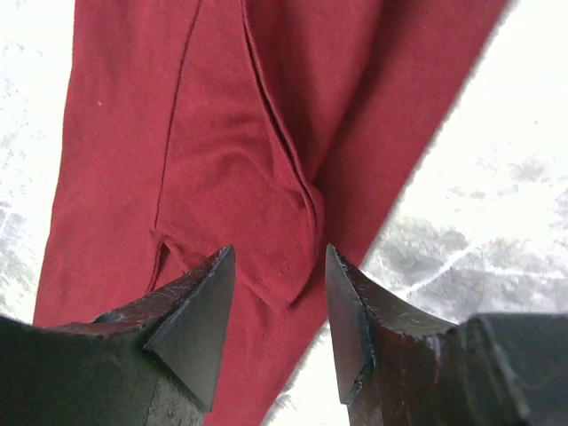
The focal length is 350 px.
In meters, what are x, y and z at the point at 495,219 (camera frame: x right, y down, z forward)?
(0.091, 0.004, 0.154)

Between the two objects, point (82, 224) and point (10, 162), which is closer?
point (82, 224)

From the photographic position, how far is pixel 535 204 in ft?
0.478

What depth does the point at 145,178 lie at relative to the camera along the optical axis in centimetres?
23.6

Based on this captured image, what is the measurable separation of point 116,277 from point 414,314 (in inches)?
10.19

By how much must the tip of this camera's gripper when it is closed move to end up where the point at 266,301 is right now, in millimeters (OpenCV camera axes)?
(-9, 35, 58)

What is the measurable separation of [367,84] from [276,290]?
0.396 ft

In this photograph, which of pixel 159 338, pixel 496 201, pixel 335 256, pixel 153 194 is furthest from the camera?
pixel 153 194

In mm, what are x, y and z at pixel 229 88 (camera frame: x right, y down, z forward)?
(-34, -67, 190)

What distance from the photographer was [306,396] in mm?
222

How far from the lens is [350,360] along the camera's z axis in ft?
0.276

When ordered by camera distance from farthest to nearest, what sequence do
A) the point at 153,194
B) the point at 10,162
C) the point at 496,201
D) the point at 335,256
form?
the point at 10,162
the point at 153,194
the point at 496,201
the point at 335,256

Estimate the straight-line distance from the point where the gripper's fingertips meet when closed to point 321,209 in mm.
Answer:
40

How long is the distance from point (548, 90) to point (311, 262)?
12.8 cm

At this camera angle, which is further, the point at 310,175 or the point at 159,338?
the point at 310,175

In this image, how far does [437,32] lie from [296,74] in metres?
0.062

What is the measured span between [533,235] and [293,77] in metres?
0.127

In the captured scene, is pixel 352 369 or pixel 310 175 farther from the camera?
pixel 310 175

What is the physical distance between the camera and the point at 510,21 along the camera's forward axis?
137mm

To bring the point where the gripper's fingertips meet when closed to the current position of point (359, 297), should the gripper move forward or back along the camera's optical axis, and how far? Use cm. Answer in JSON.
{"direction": "back", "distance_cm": 6.0}

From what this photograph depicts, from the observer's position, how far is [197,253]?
229 millimetres

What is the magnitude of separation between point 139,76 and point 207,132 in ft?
0.207

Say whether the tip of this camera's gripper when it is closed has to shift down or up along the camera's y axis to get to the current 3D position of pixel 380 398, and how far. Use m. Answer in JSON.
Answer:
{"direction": "down", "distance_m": 0.016}

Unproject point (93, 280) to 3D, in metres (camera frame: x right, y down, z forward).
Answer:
(-0.165, 0.058, 0.290)

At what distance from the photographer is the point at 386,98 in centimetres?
16.0

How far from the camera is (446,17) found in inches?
5.61

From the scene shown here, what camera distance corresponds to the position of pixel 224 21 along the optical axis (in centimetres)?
18.4
